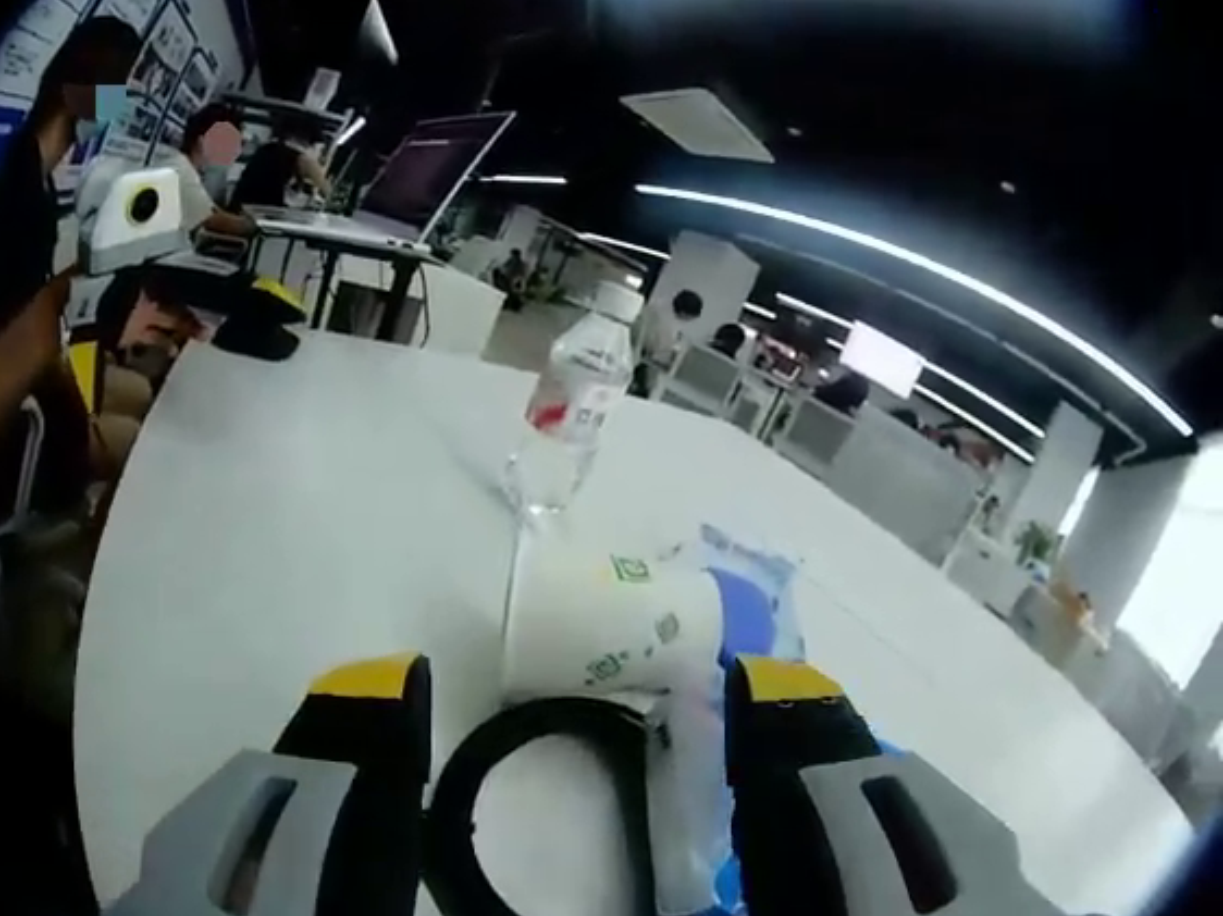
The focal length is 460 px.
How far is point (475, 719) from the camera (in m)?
0.171
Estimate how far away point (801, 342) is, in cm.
368.3
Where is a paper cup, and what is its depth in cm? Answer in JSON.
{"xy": [601, 623], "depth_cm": 16.6}
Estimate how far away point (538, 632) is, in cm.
16.2
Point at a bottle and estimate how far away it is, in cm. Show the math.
Location: (582, 384)
Endpoints: (538, 384), (606, 414)
Apparent size = √((606 - 538)² + (414 - 384)²) = 74 px
Physical size ≈ 5.1 cm
Distance from the camera = focal length · physical size / apparent size = 460 · 5.1 / 74 = 31.7 cm
